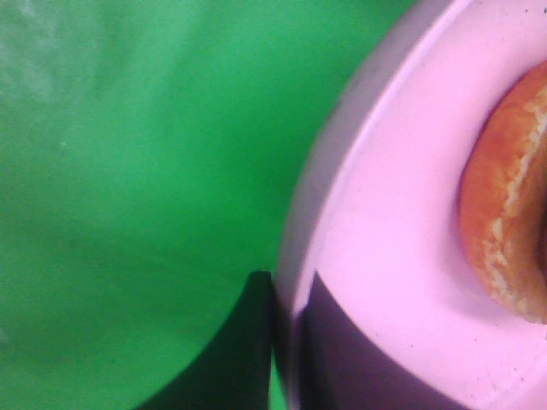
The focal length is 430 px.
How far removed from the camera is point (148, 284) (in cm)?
24.0

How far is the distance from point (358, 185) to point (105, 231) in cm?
15.5

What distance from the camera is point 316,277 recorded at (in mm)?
109

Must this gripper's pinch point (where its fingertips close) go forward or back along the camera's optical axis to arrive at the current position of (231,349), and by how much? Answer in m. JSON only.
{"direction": "back", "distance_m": 0.042}

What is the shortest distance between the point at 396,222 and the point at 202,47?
14.1 cm

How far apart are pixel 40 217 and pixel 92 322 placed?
0.216 ft

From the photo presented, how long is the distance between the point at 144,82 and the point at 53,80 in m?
0.039

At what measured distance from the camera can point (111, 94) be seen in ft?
0.663

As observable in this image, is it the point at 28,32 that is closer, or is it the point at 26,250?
the point at 28,32

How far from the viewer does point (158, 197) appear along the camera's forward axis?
0.227 meters

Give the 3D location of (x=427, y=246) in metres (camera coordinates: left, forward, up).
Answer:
(-0.047, 0.131, -0.017)

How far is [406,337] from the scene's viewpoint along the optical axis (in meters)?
0.136

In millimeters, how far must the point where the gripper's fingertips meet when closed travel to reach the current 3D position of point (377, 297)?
31

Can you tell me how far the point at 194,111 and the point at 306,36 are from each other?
0.247 feet

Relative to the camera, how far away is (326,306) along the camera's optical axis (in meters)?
0.095

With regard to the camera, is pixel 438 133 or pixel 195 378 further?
pixel 438 133

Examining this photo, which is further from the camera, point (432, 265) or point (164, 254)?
point (164, 254)

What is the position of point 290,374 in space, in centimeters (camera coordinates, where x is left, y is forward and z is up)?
(-0.3, 9.0, -3.9)

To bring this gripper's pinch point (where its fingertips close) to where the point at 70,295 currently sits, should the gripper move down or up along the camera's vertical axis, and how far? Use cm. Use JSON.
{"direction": "down", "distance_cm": 2.3}

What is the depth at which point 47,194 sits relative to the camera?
0.665ft

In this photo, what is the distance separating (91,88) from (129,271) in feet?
0.320

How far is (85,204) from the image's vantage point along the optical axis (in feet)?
0.695

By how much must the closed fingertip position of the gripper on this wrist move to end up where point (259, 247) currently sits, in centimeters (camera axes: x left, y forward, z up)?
(0.9, 14.5, -0.5)

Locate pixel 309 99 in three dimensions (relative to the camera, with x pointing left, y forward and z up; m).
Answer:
(-0.021, 0.250, 0.053)

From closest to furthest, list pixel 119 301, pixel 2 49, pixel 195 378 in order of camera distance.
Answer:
pixel 195 378 → pixel 2 49 → pixel 119 301

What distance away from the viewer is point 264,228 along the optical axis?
263 millimetres

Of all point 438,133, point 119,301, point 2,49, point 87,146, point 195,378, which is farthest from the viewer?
point 119,301
